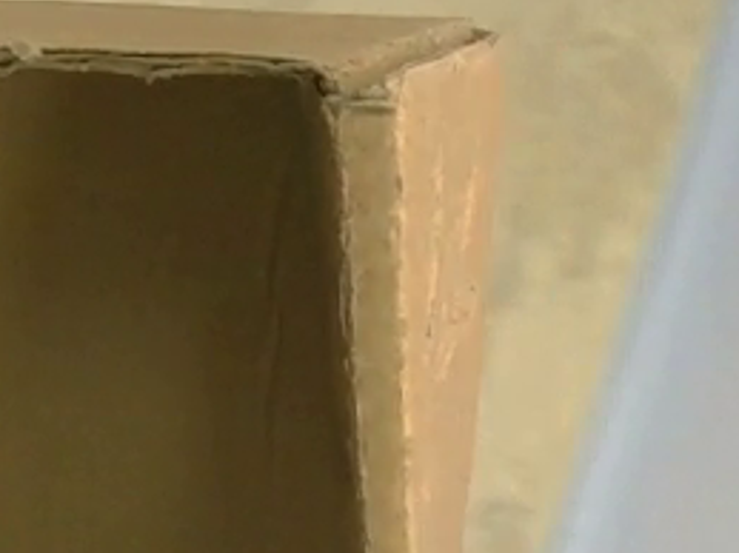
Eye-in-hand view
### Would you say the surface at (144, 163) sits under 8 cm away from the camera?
nope

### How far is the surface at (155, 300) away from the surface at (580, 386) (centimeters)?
~42.8 cm

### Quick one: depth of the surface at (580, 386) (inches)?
~22.7 in

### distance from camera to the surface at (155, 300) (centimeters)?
~17.2 cm

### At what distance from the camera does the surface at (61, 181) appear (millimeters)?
~167 mm

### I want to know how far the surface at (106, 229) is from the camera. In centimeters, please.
~16.8 cm

